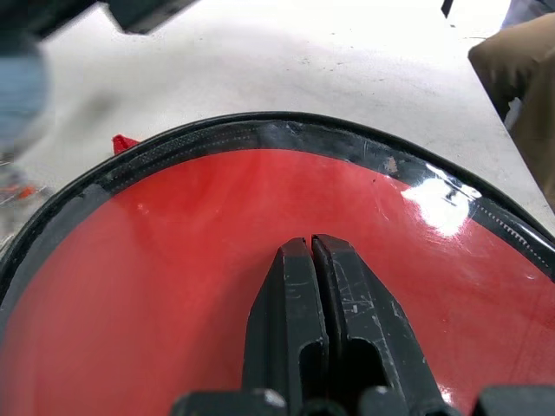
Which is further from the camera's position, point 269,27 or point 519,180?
point 269,27

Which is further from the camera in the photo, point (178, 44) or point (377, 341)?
point (178, 44)

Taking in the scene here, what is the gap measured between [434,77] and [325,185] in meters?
0.170

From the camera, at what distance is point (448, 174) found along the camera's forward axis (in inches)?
5.39

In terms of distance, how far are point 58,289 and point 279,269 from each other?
7.4cm

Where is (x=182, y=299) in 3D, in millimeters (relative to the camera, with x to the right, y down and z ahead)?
(-29, 27, 105)

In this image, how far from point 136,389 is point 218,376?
24 mm

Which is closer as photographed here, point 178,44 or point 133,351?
point 133,351

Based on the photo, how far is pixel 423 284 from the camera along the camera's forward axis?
113 millimetres

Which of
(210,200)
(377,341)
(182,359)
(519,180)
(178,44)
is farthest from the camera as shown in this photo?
(178,44)

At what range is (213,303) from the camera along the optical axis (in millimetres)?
103

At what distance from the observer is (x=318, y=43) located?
0.269m

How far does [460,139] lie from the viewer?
0.203 meters

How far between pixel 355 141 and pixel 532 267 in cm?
7.9

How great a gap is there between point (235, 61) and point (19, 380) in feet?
0.710

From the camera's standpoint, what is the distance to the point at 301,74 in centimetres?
23.7

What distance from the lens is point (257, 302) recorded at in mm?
78

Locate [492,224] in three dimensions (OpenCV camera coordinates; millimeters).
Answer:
(80, 5, 127)

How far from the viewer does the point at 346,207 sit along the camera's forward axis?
13.1 centimetres

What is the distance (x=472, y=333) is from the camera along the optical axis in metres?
0.103

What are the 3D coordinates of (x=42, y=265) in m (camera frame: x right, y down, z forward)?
(-0.076, 0.018, 0.110)

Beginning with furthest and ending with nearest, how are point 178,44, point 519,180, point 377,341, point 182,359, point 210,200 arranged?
point 178,44 → point 519,180 → point 210,200 → point 182,359 → point 377,341

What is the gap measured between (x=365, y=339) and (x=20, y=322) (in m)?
0.098
